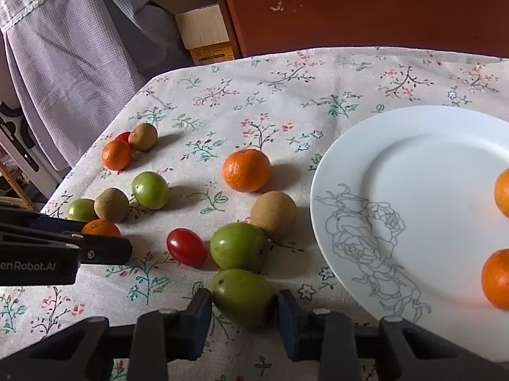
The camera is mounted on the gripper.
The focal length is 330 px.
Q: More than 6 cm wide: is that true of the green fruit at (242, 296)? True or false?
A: false
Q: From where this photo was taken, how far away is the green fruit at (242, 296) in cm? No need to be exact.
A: about 14 cm
